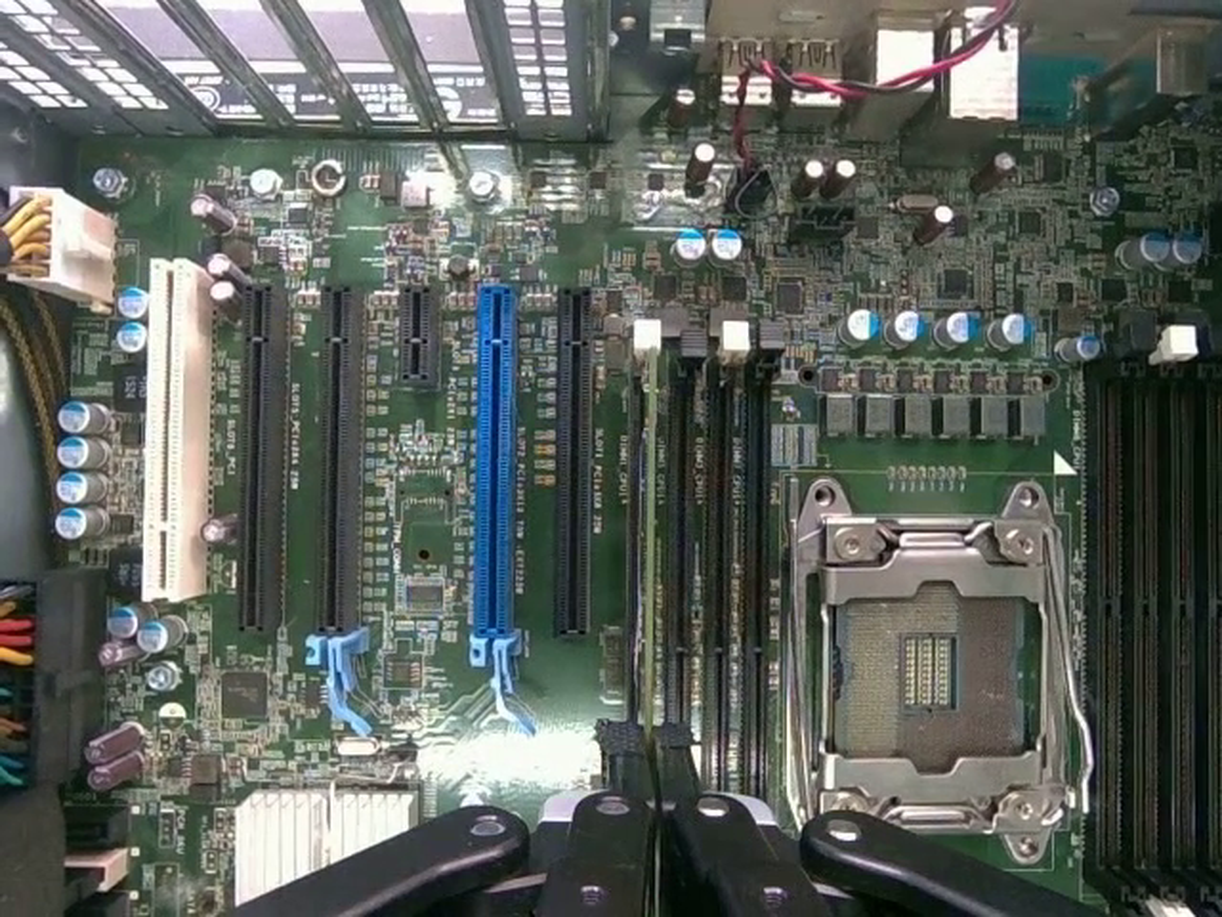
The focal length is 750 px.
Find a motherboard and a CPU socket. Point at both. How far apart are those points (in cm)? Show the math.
Motherboard: pixel (493, 449), depth ≈ 19.8 cm
CPU socket: pixel (936, 717), depth ≈ 20.0 cm
Offset across the image ≈ 13.8 cm
Depth offset = 20.0 - 19.8 = 0.2 cm
Distance = √(offset across the image² + depth offset²) = √(13.8² + 0.2²) = 13.8 cm
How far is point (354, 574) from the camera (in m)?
0.20
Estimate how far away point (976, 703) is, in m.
0.20
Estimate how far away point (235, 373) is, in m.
0.20
